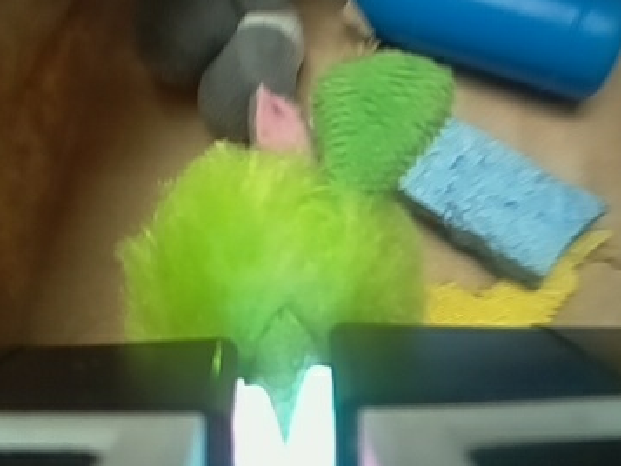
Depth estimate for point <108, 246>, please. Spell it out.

seventeen centimetres

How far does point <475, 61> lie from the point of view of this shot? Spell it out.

seventeen centimetres

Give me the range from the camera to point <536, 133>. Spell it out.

seventeen centimetres

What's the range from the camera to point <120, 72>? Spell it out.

eighteen centimetres

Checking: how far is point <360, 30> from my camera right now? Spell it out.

seventeen centimetres

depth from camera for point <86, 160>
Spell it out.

eighteen centimetres

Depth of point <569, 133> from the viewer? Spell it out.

seventeen centimetres

